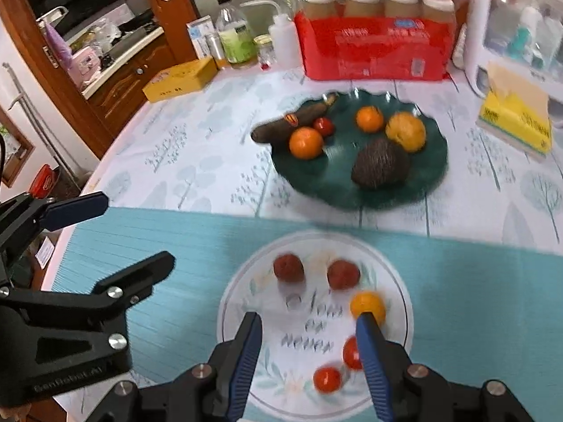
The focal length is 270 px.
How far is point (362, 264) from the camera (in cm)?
28.7
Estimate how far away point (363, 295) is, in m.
0.246
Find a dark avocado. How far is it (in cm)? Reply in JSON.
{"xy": [382, 163], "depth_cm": 27.9}
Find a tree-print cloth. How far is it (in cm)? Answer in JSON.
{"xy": [189, 155], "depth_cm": 41.2}
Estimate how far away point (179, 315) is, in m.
0.288
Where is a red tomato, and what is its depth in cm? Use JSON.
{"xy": [350, 354], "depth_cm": 22.6}
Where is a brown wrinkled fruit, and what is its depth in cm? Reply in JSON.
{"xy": [343, 274], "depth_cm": 25.7}
